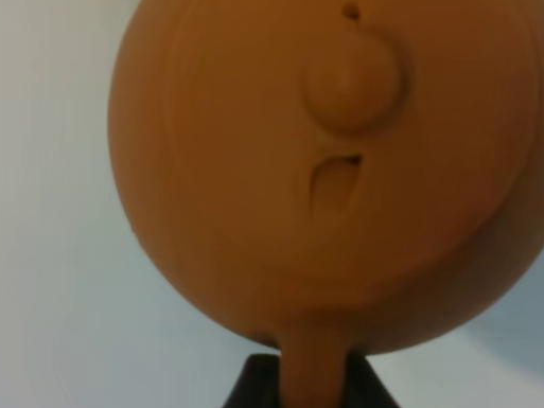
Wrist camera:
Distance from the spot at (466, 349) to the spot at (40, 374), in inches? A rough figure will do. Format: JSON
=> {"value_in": 7}
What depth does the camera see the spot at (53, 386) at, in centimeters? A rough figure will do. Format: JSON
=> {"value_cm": 29}
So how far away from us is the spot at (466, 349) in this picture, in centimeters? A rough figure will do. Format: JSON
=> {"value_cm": 21}
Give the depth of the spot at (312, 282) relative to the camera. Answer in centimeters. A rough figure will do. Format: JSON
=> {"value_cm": 10}
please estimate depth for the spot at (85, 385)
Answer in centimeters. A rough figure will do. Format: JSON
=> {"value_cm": 29}
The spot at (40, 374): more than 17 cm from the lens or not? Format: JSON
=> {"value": true}
